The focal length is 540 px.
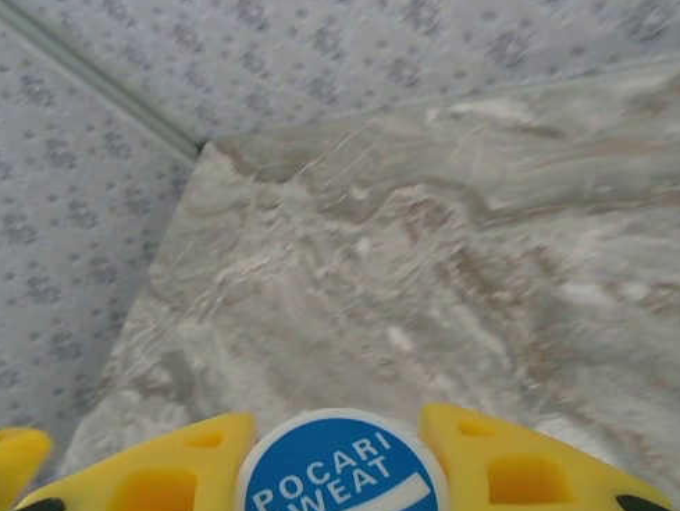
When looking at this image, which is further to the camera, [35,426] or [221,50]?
[35,426]

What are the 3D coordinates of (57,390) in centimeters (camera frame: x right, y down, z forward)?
(-38.7, 18.5, 74.1)

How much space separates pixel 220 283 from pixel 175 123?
320 millimetres

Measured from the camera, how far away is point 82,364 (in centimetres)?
76.7

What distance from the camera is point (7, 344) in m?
0.690

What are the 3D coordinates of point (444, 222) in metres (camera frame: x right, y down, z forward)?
(0.096, -0.031, 0.504)

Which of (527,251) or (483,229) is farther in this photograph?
(483,229)

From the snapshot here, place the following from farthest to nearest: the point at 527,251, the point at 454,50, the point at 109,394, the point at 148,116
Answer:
the point at 148,116
the point at 109,394
the point at 454,50
the point at 527,251

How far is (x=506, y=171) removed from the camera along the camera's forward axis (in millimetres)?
488

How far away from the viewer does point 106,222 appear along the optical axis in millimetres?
784

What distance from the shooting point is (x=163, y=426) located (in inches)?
23.76

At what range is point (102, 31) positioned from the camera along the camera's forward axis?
670 mm

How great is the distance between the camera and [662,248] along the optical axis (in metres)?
0.383

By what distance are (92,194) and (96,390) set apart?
272 millimetres

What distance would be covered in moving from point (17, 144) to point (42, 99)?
7.1 cm

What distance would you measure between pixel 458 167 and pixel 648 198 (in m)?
0.171

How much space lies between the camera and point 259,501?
0.075 metres

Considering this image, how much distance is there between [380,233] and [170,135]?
46.2 cm

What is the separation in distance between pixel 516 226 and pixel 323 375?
0.716 feet

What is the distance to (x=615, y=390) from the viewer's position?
36.3 centimetres

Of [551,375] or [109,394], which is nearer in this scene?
[551,375]

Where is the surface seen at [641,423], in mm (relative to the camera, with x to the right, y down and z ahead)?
(189, 105, 347)

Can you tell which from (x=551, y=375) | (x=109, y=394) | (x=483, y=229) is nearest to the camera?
(x=551, y=375)
